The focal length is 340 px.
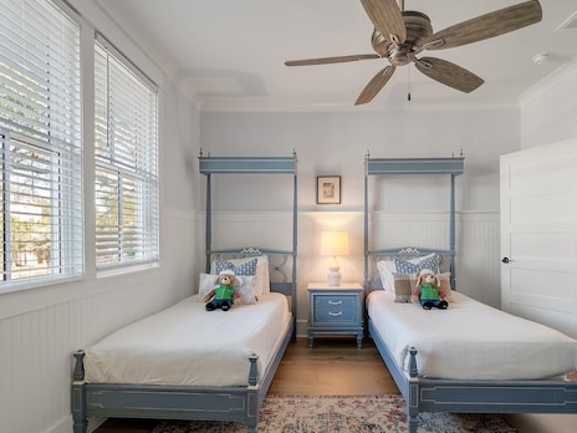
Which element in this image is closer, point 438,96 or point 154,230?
point 154,230

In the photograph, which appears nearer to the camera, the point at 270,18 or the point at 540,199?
the point at 270,18

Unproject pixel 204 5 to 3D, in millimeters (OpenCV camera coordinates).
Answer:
(-579, -1477, 2561)

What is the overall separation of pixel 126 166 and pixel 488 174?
4.00 meters

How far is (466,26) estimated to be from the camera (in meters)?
1.69

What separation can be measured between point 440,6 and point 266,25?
1.28 m

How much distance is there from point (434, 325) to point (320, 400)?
1.04m

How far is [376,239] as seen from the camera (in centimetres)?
421

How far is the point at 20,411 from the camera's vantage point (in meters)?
1.78

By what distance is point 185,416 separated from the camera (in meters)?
2.02

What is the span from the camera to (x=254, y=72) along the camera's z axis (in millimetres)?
3564

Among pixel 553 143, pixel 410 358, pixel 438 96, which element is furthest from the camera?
pixel 438 96

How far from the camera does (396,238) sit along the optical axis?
4175 millimetres

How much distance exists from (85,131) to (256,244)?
235 cm

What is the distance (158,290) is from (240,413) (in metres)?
1.63

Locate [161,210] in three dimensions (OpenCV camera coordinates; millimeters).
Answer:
(-1187, -43, 3350)

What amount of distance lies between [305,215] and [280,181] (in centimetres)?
54

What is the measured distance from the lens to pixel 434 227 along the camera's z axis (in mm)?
4145

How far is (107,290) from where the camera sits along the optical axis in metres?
2.47

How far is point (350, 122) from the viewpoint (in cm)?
433

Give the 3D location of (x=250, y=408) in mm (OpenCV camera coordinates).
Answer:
(-214, 1114, 1959)

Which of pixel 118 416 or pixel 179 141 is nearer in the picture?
pixel 118 416

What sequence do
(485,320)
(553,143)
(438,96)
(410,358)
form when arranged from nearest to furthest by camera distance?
(410,358) → (485,320) → (553,143) → (438,96)
